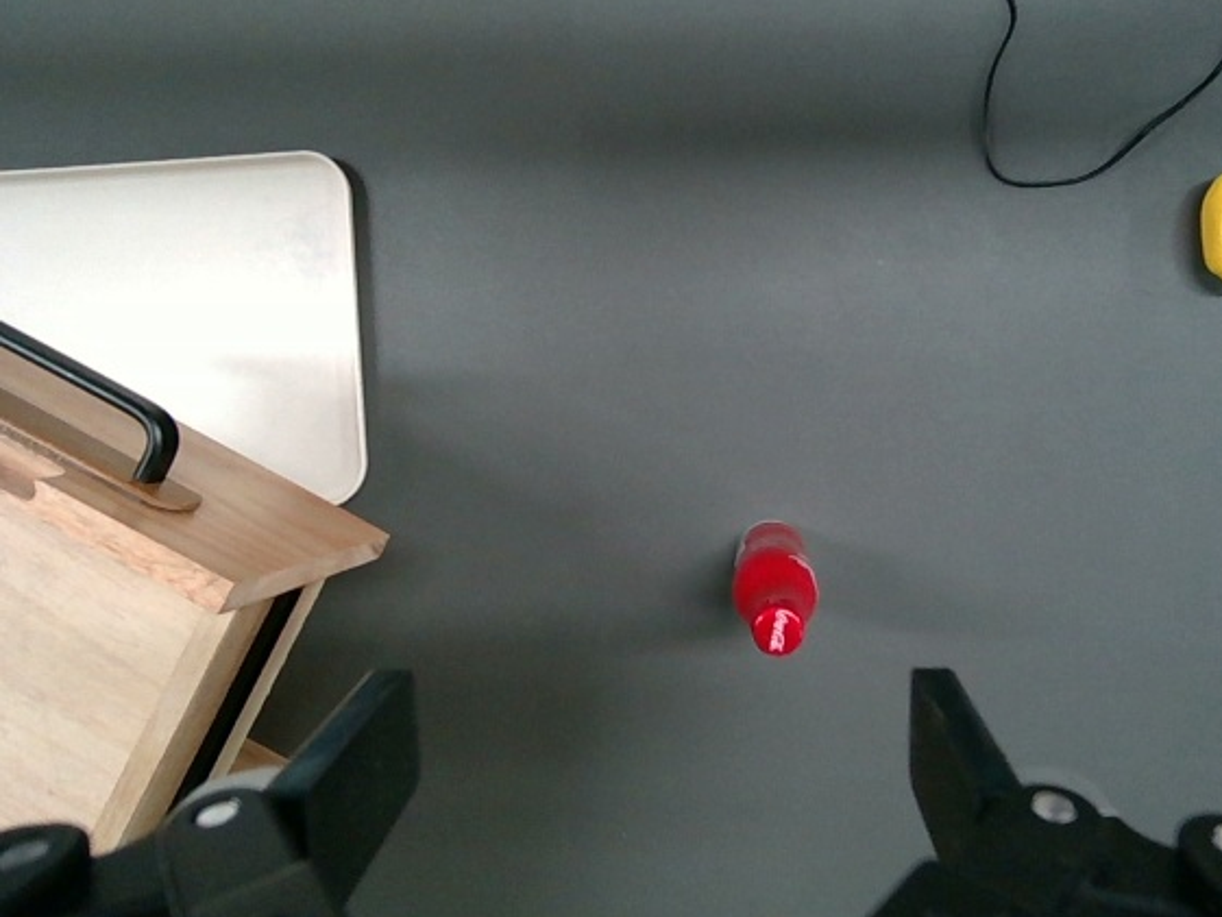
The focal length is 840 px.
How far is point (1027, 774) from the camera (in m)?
0.624
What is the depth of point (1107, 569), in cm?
61.7
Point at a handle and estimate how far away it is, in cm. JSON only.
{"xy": [162, 430], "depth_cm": 37.3}
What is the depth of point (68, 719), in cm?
43.4
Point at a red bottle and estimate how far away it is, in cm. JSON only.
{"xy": [776, 587], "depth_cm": 47.3}
